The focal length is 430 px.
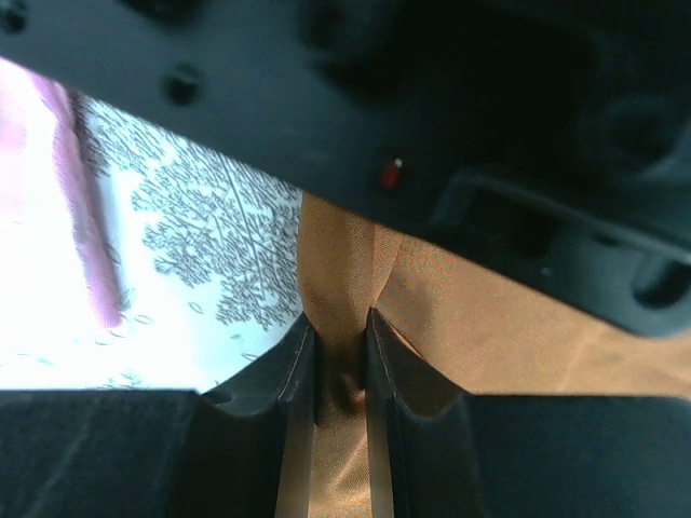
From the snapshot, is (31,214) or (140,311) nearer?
(31,214)

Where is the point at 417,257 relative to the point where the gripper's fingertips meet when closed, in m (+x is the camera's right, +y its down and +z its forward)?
(0.025, -0.021, -0.006)

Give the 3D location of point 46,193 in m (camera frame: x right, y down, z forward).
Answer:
(-0.084, -0.020, 0.117)

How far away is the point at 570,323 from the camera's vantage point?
6.45 inches

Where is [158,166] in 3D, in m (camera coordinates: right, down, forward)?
(-0.059, -0.030, 0.132)

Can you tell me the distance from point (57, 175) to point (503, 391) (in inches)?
6.81

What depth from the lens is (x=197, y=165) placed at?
133 millimetres

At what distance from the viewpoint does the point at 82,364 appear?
0.511ft

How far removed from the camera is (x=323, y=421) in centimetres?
13.9

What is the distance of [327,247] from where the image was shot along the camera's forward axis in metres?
0.119

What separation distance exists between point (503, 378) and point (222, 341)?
0.365ft

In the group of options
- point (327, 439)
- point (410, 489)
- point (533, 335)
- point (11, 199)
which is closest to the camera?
point (410, 489)

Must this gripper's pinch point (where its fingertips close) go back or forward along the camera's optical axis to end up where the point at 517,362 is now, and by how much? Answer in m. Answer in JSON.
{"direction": "forward", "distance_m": 0.019}

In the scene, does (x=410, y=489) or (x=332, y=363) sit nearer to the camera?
(x=410, y=489)

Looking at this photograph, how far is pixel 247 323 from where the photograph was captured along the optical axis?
6.10 inches

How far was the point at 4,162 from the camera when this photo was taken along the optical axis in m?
0.113

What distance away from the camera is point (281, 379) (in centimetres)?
8.5

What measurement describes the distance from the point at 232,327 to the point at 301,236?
0.169ft

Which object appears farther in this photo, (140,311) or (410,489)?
(140,311)

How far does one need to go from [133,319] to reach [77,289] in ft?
0.068

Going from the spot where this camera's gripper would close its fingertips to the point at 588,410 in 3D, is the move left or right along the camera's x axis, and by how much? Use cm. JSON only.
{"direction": "right", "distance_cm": 2.0}

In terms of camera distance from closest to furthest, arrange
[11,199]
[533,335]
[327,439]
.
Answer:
[11,199] < [327,439] < [533,335]

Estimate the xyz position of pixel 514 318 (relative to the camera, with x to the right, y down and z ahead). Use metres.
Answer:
(0.064, 0.021, 0.161)

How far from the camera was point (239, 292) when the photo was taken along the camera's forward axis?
15.0cm

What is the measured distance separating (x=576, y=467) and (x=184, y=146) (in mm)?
131

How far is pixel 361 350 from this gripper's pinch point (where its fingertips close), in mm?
19
